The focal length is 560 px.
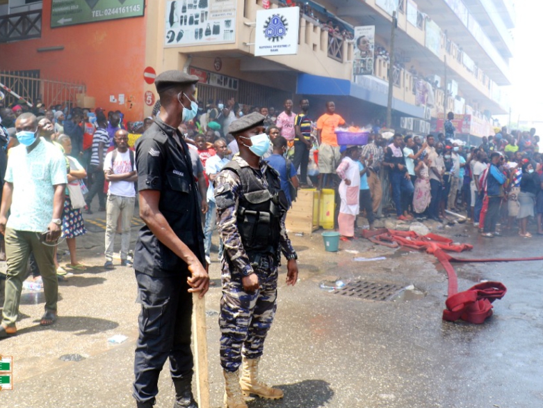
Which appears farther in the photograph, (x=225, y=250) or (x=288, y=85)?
(x=288, y=85)

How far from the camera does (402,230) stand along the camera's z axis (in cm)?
1303

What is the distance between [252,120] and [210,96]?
12.9 m

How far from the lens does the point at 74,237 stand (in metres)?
7.54

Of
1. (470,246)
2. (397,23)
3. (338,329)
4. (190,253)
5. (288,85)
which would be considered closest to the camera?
(190,253)

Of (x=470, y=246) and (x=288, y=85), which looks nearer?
(x=470, y=246)

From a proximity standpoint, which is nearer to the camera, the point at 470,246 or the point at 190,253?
the point at 190,253

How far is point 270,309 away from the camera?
389 centimetres

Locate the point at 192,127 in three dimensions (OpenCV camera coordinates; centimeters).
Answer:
(-183, -178, 1309)

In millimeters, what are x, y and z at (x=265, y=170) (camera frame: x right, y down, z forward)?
(-39, -230, 3921)

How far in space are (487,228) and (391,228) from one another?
102 inches

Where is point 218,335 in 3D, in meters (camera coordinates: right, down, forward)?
(-0.50, 1.24, 5.34)

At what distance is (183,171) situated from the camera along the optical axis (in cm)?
324

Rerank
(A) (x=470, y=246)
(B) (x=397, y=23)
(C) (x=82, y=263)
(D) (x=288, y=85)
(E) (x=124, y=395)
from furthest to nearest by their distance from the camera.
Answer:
(B) (x=397, y=23)
(D) (x=288, y=85)
(A) (x=470, y=246)
(C) (x=82, y=263)
(E) (x=124, y=395)

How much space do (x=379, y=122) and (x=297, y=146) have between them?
472 inches

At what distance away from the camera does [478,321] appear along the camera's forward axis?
606 centimetres

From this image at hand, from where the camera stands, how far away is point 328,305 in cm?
660

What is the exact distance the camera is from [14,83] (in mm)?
13465

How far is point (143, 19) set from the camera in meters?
14.6

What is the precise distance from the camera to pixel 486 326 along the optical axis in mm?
6014

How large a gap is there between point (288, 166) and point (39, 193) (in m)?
4.62

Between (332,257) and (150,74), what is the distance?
21.5 feet

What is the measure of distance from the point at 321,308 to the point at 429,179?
30.7 feet
